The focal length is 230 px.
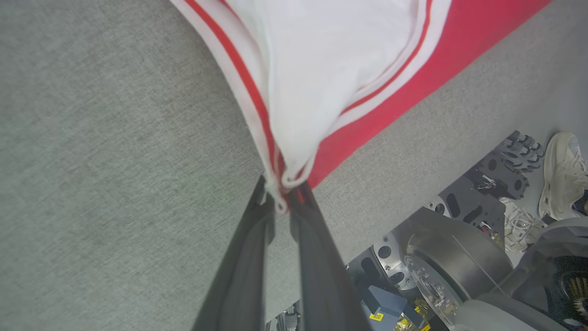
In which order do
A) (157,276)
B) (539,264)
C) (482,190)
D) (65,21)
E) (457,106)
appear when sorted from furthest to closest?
(482,190) > (539,264) > (457,106) > (157,276) > (65,21)

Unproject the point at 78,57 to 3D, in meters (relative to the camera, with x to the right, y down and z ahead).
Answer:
(-0.108, -0.050, 0.107)

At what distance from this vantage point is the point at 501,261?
0.323 metres

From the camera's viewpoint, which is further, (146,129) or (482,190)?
(482,190)

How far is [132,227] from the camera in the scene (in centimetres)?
12.9

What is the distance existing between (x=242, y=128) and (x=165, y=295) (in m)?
0.123

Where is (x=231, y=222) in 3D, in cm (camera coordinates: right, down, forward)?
(-4.0, 4.2, 14.4)

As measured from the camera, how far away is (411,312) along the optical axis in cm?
48.9

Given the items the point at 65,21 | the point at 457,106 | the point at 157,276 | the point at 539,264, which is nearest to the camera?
the point at 65,21

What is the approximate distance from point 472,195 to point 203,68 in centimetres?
56.9

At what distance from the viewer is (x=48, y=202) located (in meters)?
0.116

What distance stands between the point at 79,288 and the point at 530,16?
0.382 m

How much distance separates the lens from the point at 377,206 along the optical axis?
176mm

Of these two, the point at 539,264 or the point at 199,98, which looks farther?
the point at 539,264

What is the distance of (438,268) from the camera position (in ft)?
1.163

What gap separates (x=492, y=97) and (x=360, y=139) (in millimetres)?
127

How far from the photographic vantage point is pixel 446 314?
1.254 feet

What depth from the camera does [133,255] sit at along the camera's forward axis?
0.134 metres

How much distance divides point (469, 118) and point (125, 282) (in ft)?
0.906

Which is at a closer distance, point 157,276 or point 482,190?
point 157,276

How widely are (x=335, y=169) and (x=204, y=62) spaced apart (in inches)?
4.14

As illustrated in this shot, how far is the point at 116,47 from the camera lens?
0.110m

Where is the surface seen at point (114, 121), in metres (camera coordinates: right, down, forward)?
(-0.095, -0.019, 0.115)
